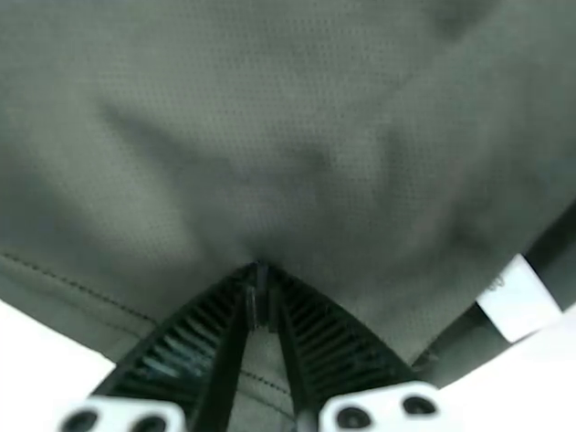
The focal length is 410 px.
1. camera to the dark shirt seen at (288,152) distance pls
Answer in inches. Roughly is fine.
4 in
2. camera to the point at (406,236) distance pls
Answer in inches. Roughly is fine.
5 in
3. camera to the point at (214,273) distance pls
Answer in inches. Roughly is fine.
5 in
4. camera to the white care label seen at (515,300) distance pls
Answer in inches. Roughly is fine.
5 in
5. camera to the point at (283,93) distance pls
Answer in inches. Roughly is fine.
4 in
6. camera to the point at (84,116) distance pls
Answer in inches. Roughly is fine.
4 in
